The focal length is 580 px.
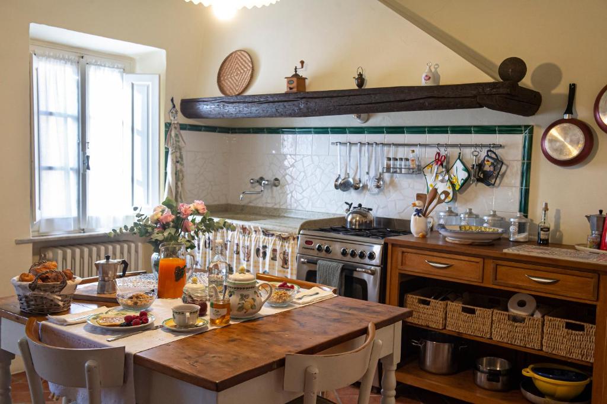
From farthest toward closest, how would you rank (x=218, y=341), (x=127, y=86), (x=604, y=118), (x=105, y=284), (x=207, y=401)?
(x=127, y=86) > (x=604, y=118) > (x=105, y=284) > (x=218, y=341) > (x=207, y=401)

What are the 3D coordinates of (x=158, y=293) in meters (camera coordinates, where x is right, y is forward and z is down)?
(-0.61, 2.43, 0.38)

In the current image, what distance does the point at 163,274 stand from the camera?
2.41 metres

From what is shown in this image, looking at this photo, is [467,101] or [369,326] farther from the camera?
[467,101]

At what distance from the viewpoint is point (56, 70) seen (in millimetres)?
4461

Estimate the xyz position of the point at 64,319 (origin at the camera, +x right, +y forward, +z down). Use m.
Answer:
(-0.86, 2.08, 0.42)

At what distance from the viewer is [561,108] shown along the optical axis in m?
3.55

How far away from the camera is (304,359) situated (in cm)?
173

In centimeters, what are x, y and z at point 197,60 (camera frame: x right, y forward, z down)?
(-95, 519, -127)

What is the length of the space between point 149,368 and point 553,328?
230 cm

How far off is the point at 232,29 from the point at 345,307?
11.0 ft

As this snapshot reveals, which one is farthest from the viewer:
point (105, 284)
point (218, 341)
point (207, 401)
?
point (105, 284)

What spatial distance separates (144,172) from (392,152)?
7.18 feet

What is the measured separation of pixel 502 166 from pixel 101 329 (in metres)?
2.78

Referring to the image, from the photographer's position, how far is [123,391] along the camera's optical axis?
1778mm

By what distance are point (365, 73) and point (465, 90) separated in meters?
0.93

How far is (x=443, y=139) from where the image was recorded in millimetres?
4055

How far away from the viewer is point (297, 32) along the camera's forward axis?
4.59 meters

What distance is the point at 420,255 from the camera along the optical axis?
138 inches

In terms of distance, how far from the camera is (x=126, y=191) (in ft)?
16.4

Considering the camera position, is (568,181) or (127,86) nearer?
(568,181)

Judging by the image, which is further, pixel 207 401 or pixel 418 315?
pixel 418 315

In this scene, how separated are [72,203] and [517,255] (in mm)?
3337
